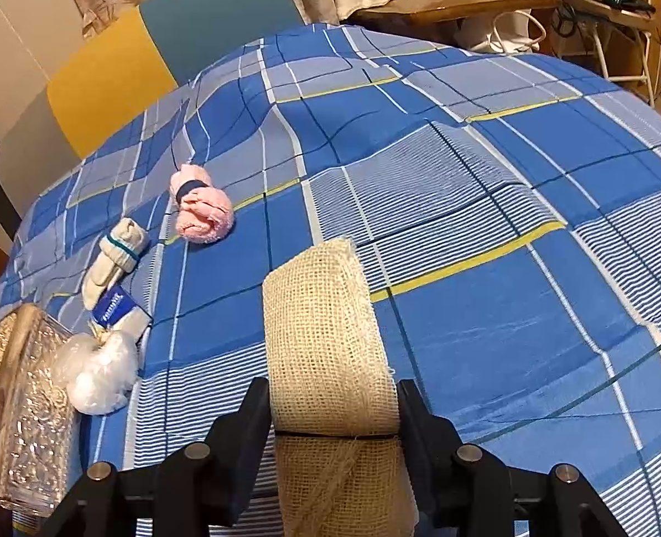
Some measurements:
Let me know the depth of the spot at (522, 402). (in centimeters) Roughly is fine.
14 centimetres

how far is it the spot at (484, 71) to the spot at (203, 226)
(in centimeters) Roughly is fine.
39 centimetres

How far would I have to move to get from the spot at (446, 258) to the spot at (452, 348) in a straight line in centimeters? Roughly is fine.
6 centimetres

Please give distance of the spot at (522, 402) from the spot at (539, 344). (in centimeters) Roughly is fine.
3 centimetres

The spot at (484, 71): less than 19 centimetres from camera? Answer yes or no.
No

Estimate the distance from the camera to the spot at (452, 348). (in centimeters) Roughly is fine.
17 centimetres

What distance is the spot at (135, 81) from the camera at in centimeters? Roughly is fine.
71 centimetres

